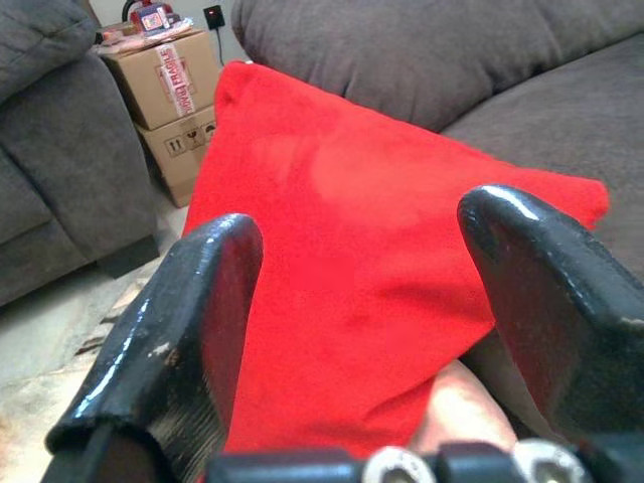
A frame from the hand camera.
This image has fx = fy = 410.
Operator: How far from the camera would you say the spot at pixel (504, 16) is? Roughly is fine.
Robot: 39 cm
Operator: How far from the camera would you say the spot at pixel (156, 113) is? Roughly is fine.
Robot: 103 cm
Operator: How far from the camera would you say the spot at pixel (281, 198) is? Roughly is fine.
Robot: 32 cm
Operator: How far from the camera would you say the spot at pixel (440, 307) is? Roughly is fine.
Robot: 25 cm
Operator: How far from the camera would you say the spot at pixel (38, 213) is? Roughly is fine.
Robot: 81 cm
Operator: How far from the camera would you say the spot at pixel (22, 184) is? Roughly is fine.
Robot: 77 cm
